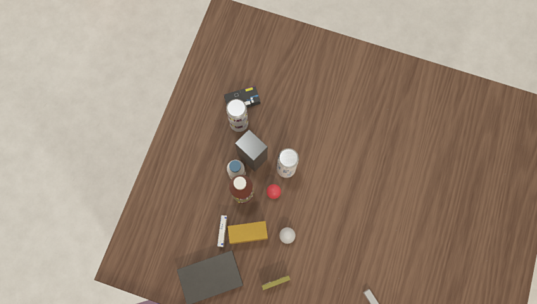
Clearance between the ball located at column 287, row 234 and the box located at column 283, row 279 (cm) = 8.1 centimeters
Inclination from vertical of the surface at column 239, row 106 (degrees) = 90 degrees
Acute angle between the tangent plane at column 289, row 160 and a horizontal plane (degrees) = 0 degrees
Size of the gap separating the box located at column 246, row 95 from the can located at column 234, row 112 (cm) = 1.2 centimeters
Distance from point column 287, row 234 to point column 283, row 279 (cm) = 11.6 centimeters
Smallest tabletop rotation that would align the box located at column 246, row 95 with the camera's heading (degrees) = 70 degrees
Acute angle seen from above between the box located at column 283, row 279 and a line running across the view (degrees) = 20 degrees
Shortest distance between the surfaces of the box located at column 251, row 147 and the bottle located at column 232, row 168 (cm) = 1.5 centimeters
